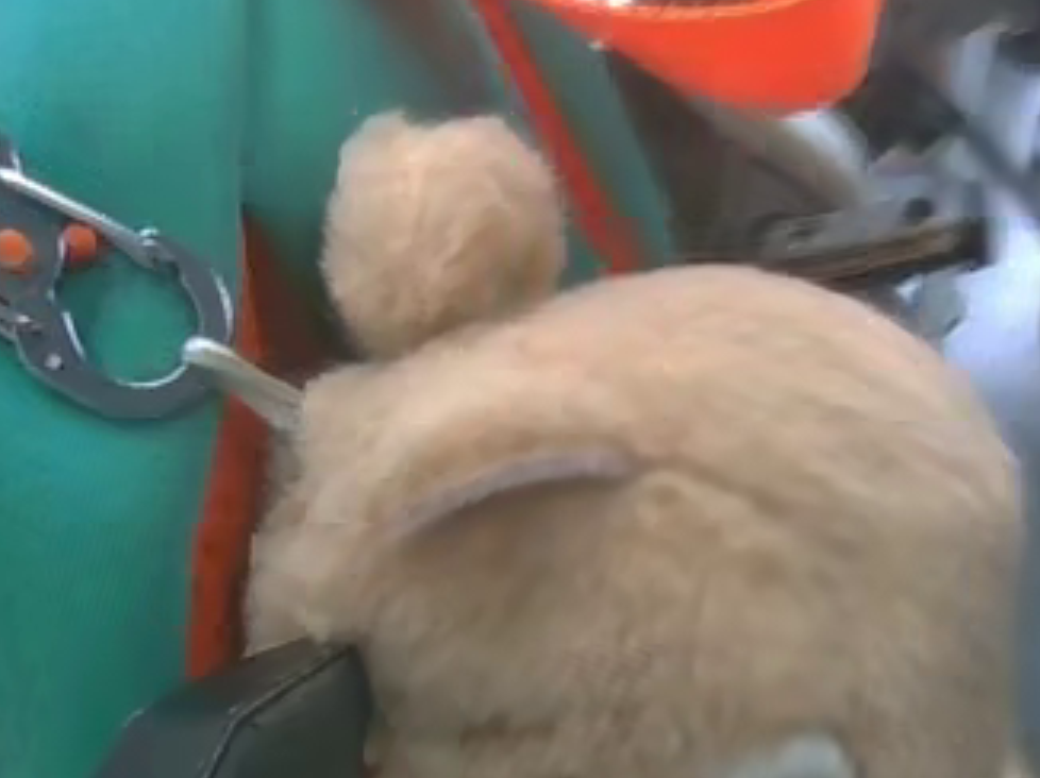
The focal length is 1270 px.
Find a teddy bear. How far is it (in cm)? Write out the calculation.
Position in the image: (658, 540)
Opposite edges: (254, 571), (1013, 594)
Apparent size = sqrt((1013 - 254)^2 + (594 - 571)^2) = 759 px
Physical size: about 6.2 cm
Depth = focal length * physical size / apparent size = 1270 * 6.2 / 759 = 10.4 cm
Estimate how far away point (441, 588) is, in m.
0.095
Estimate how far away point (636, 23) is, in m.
0.130
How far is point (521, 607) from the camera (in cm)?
9.5
